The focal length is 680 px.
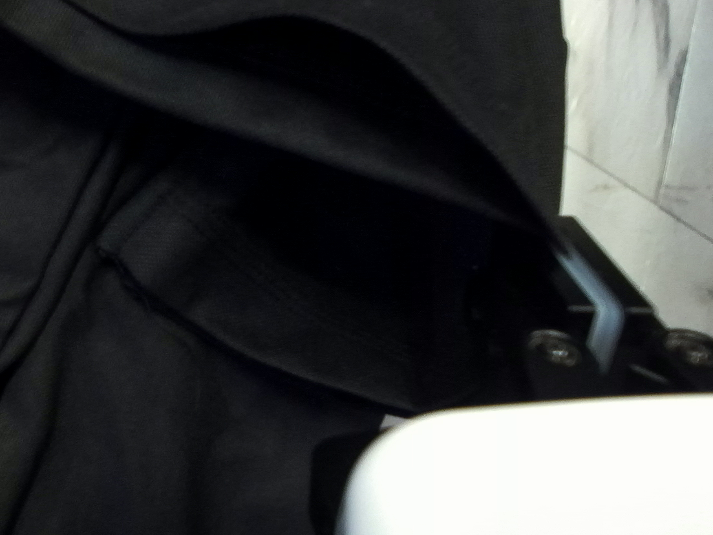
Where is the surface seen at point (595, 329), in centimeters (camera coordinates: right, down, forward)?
(4.0, 1.1, 12.3)

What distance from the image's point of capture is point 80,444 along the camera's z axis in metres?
0.156

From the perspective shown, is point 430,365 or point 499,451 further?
point 430,365

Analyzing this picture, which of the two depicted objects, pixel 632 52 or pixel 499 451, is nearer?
pixel 499 451

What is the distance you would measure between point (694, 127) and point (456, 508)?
322mm

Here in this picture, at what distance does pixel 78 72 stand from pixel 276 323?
82 mm

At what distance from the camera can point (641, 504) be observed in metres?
0.071

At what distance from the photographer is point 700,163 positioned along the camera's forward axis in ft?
1.130

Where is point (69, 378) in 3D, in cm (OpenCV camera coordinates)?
(-6.8, 2.7, 15.5)

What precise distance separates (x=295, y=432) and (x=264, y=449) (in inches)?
0.42

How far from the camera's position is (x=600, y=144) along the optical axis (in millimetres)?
299

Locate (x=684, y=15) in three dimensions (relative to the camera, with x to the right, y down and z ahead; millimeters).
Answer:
(149, -117, 337)

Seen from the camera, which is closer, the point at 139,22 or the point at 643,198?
the point at 139,22

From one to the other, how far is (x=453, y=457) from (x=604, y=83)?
10.32 inches

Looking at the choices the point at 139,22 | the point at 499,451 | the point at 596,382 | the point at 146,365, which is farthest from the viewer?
the point at 146,365

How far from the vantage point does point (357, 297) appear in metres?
0.197

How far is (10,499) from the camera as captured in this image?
0.466 ft

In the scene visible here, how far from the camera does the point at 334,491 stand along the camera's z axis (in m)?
0.090

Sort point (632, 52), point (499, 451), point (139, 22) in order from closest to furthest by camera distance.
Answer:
point (499, 451) → point (139, 22) → point (632, 52)

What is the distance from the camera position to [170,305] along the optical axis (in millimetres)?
167

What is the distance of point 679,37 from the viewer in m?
0.335

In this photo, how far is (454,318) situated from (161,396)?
0.084 m

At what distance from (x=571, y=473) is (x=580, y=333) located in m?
0.051
